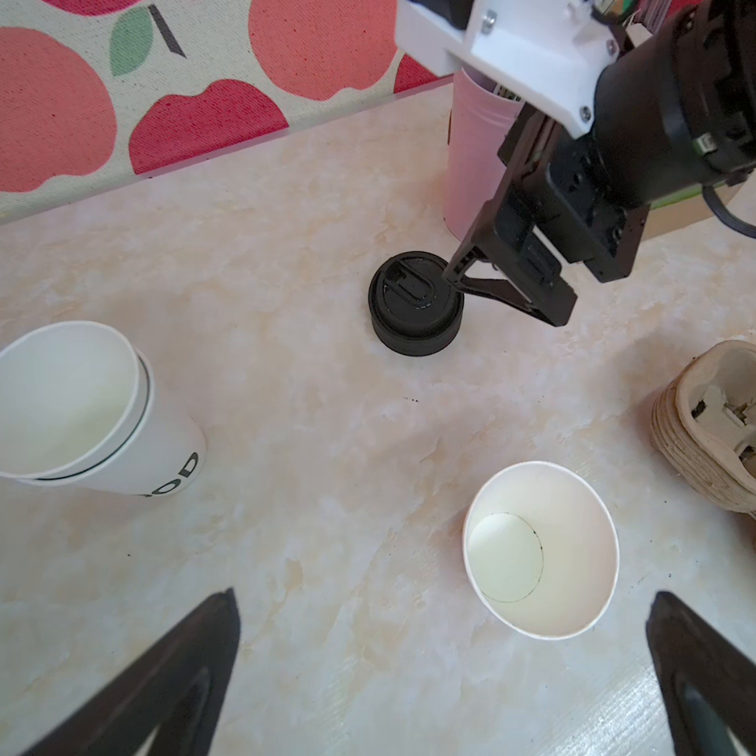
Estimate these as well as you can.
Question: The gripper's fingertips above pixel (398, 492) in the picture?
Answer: No.

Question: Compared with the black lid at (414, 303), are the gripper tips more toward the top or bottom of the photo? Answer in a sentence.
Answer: The gripper tips are closer to the bottom edge than the black lid at (414, 303).

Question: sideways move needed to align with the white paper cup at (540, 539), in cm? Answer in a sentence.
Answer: The lateral move that lines the hand up with the white paper cup at (540, 539) is 7.9 centimeters to the right.

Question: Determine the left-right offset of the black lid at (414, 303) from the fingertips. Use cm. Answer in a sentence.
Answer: Laterally, the black lid at (414, 303) lies away from the gripper tips by 2.5 centimeters to the left.

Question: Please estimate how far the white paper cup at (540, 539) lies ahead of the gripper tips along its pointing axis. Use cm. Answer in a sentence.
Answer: Moving straight along its axis, the tool tip reaches the level of the white paper cup at (540, 539) after 18.1 centimeters.

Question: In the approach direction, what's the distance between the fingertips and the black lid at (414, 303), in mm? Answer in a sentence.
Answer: Ignoring sideways offset, the black lid at (414, 303) is ahead of the fingertips along the approach axis by 313 millimeters.

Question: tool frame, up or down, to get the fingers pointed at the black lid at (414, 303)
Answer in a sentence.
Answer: In the end effector's frame, pointing straight at the black lid at (414, 303) requires the gripper to move down.

